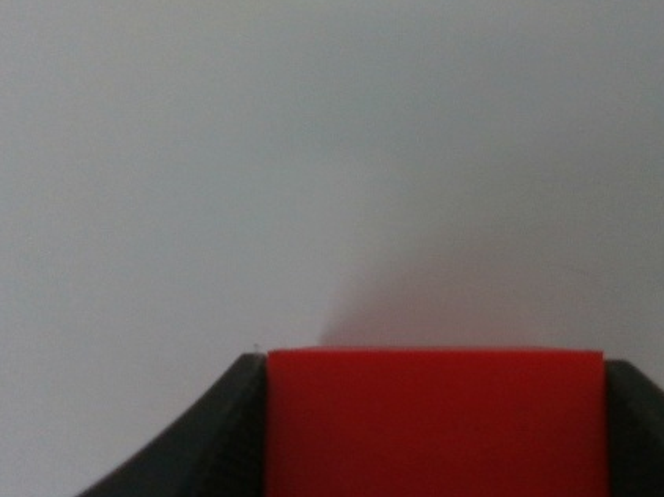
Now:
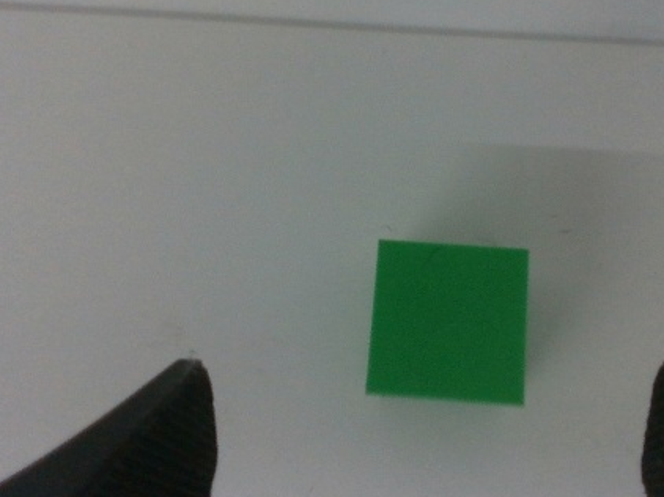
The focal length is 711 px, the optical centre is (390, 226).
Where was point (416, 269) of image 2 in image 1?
out of view
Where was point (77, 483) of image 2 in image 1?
on the gripper
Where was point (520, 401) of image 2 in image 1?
out of view
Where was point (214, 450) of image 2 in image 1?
on the gripper
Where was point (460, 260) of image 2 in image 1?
out of view
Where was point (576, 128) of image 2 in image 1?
out of view
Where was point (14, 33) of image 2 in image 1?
out of view
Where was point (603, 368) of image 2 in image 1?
out of view
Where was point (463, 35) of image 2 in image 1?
out of view
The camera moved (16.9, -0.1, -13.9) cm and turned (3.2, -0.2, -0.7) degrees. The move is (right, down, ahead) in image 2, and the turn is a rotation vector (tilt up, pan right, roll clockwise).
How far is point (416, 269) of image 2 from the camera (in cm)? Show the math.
Match in image 1: out of view, so can't triangulate
Depth by eye ~ 23.8 cm
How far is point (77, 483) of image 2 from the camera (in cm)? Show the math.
Match in image 1: it moves with the camera, so can't triangulate
Depth by eye ~ 7.8 cm
